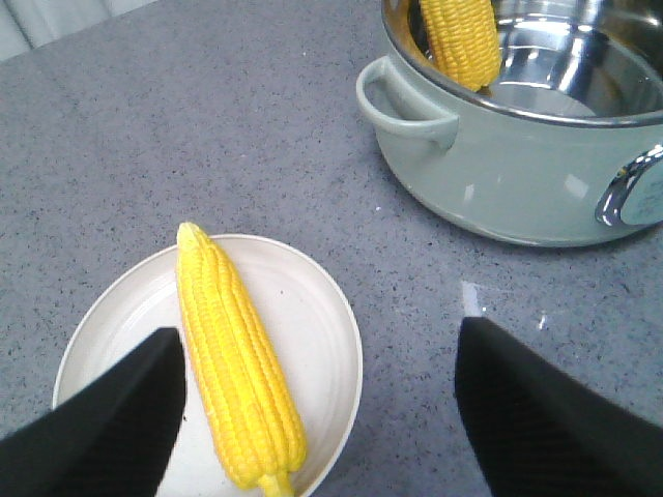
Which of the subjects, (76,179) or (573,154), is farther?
(76,179)

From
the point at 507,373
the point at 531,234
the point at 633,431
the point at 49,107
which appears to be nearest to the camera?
the point at 633,431

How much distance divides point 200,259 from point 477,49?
245 mm

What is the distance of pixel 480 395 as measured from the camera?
4.16 inches

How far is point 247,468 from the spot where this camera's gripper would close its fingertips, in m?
0.189

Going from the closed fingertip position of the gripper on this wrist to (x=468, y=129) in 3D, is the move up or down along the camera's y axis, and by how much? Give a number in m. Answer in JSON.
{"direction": "up", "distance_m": 0.086}

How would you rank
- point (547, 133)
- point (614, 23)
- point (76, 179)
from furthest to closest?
point (76, 179), point (614, 23), point (547, 133)

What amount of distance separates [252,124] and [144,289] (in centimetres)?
19.5

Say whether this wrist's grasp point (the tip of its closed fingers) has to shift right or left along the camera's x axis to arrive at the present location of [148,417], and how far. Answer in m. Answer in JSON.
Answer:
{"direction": "left", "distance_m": 0.033}

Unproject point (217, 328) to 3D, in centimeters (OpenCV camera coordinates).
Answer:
(-6.4, 6.3, 31.2)

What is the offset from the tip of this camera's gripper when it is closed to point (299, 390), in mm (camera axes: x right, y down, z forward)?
(-15, 78, 213)

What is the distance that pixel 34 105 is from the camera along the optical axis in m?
0.537

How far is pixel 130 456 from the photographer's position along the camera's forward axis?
0.089m

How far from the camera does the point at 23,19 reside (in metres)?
0.580

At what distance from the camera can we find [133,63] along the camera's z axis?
0.563 m

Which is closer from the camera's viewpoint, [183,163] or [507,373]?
[507,373]

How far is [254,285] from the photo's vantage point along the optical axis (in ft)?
1.239

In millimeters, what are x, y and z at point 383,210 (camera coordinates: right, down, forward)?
(50, -12, 416)

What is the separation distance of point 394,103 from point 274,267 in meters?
0.145

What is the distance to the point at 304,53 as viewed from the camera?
544 millimetres

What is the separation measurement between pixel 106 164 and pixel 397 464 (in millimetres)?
358

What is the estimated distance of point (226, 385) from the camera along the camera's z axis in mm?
295

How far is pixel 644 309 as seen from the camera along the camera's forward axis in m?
0.349

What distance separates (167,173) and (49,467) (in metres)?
0.417

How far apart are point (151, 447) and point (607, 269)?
35.7cm

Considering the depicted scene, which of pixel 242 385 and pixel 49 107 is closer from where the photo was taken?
pixel 242 385

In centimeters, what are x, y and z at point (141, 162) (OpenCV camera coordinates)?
(-16.7, -5.8, 47.4)
